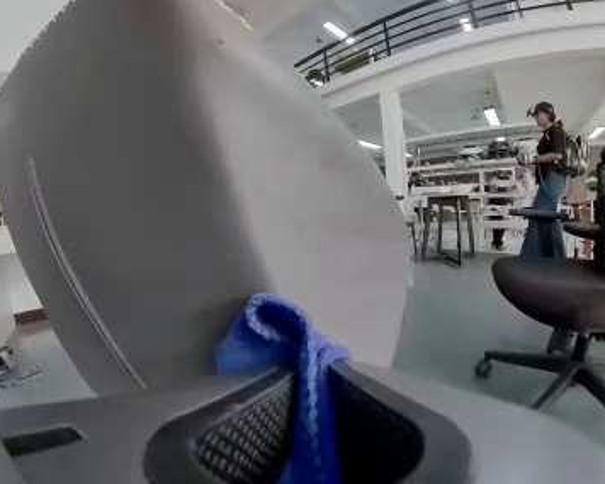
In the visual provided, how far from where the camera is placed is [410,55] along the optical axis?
270.8cm

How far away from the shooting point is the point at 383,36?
3.307 meters

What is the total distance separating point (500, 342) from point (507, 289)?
58.0cm

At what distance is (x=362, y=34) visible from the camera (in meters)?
3.524

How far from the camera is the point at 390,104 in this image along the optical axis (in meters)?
3.143

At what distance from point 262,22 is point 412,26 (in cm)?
350.4

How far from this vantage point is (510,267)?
27.13 inches

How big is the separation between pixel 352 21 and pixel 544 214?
6.458 m

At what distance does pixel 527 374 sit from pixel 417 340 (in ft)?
1.666

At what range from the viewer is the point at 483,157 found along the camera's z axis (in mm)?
2616

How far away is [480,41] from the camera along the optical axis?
2093 mm

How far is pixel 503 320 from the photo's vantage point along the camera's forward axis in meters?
1.142

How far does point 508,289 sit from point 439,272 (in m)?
1.690

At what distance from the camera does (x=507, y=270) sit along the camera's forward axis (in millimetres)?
670

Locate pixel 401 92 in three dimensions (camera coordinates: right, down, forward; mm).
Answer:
(1391, -2145, 3182)

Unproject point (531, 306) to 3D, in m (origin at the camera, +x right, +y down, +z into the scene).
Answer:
(0.576, 0.168, 0.500)

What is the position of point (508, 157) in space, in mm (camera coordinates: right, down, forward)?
(2370, -989, 2351)
